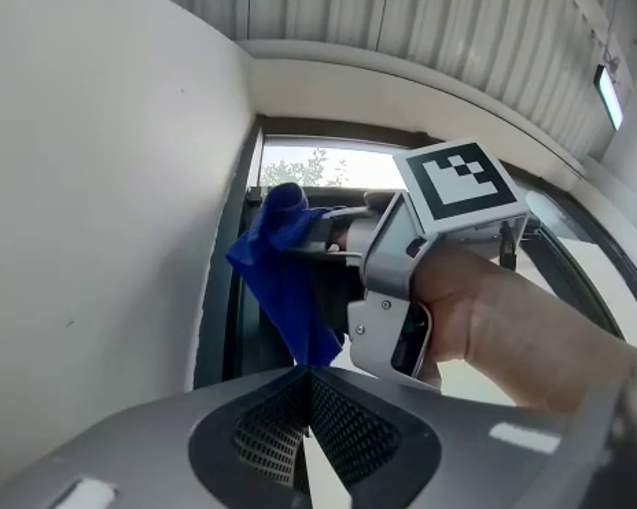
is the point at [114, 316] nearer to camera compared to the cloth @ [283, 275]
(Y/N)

Y

